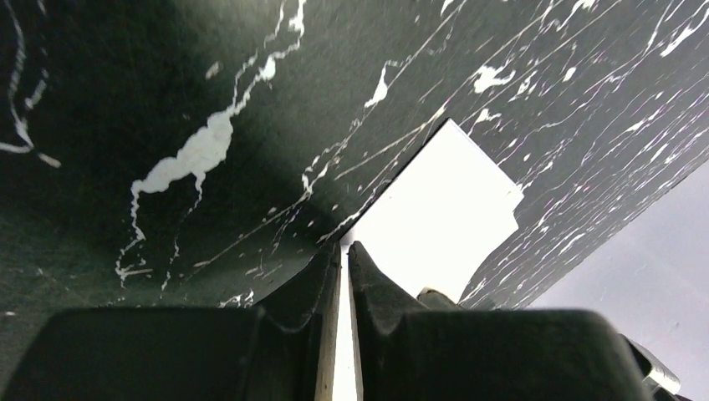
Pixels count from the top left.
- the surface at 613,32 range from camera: 0.149 meters
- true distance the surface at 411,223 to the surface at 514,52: 0.082 meters
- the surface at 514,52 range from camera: 0.124 meters
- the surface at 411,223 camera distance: 0.170 meters
